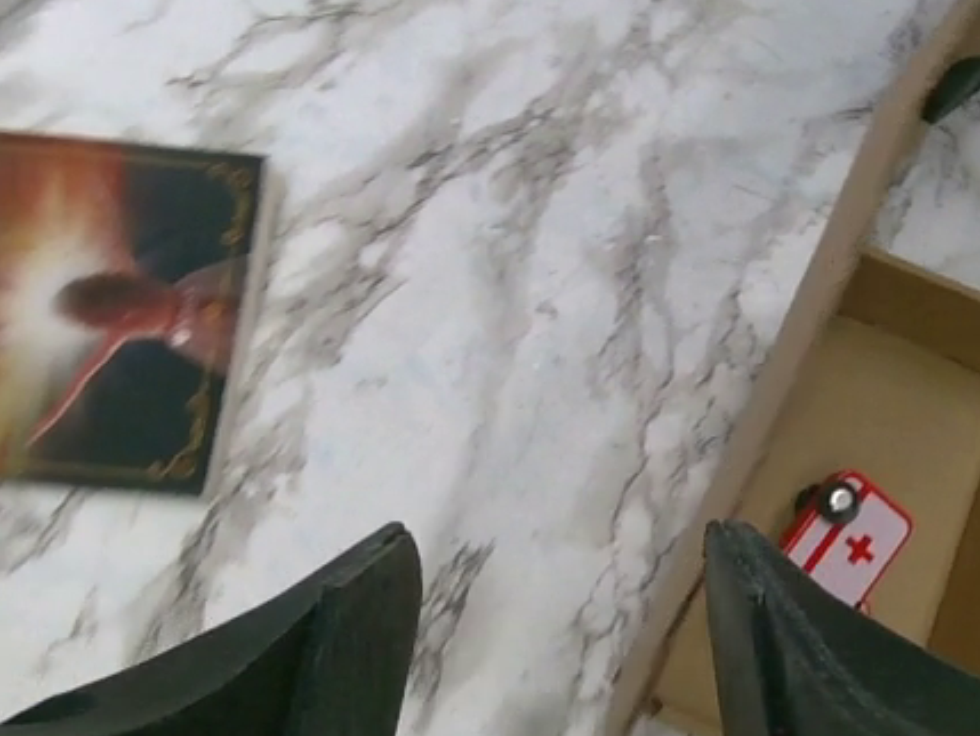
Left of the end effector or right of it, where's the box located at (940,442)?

Right

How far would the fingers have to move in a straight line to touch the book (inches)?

12.1 inches

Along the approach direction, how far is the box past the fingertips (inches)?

5.6 inches

